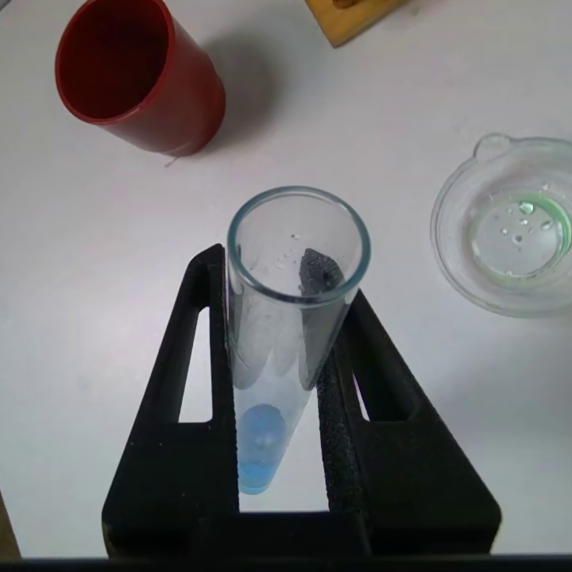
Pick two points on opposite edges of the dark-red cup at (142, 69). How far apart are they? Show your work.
Physical span: about 11.0 cm
Opposite edges: (63, 33), (224, 108)
Span in pixels = sqrt((224 - 63)^2 + (108 - 33)^2) = 178 px
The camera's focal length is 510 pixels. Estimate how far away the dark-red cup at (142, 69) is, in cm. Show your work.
Depth = focal length * physical span / span in pixels = 510 * 11.0 / 178 = 31.5 cm
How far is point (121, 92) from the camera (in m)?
0.35
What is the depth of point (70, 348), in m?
0.40
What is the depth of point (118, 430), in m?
0.38
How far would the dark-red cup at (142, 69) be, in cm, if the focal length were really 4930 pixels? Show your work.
Depth = focal length * physical span / span in pixels = 4930 * 11.0 / 178 = 304.7 cm
